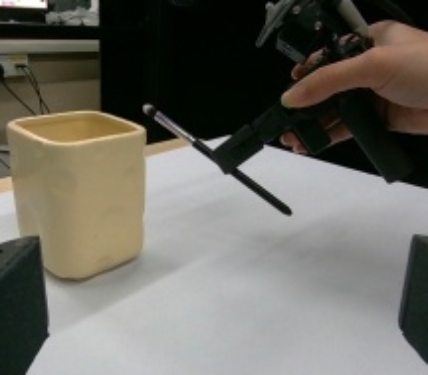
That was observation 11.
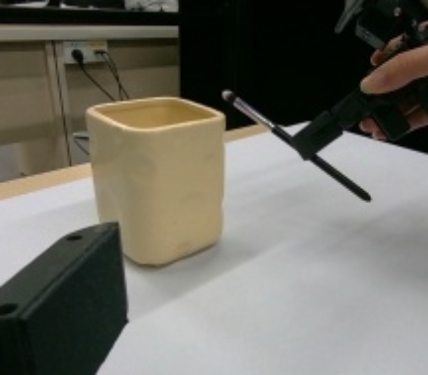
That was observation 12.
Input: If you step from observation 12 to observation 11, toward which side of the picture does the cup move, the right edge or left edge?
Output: left edge
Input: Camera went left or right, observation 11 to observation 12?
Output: left
